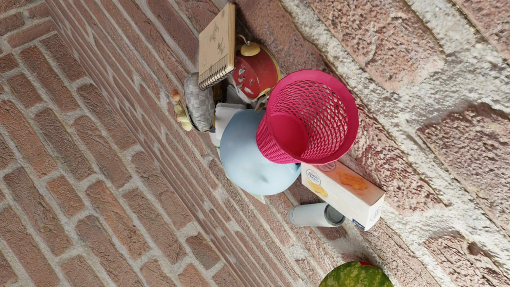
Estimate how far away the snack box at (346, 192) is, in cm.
87.7
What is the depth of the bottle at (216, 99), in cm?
116.6
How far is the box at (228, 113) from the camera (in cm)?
115.3
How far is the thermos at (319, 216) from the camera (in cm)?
106.3
